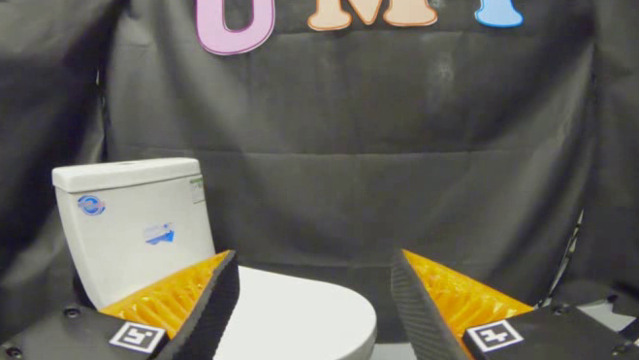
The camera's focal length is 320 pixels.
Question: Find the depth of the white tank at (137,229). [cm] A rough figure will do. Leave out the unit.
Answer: 58

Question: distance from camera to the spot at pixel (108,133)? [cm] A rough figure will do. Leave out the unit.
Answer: 86

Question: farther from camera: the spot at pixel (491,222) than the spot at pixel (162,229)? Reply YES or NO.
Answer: YES

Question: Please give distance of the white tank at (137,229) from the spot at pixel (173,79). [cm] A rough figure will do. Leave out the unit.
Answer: 57

